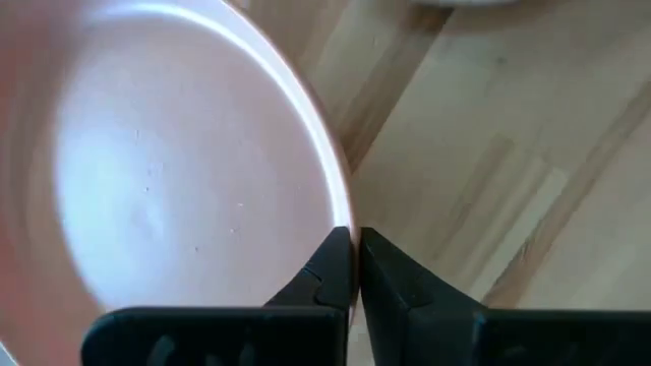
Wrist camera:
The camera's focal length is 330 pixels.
[INFO] depth of the spot at pixel (209, 204) (cm): 13
[INFO] viewer distance to the spot at pixel (619, 29) (cm): 14
[INFO] the spot at pixel (192, 205) camera depth (cm): 14
[INFO] the spot at pixel (619, 194) depth (cm): 15
[INFO] the spot at pixel (413, 118) to the spot at pixel (550, 158) straight line (cm): 7
[INFO] distance between the spot at pixel (619, 194) and the spot at pixel (619, 29) (cm): 7
[INFO] the spot at pixel (413, 118) range from camera (cm): 16
[INFO] distance between the spot at pixel (209, 204) and the spot at pixel (288, 26) (cm): 9
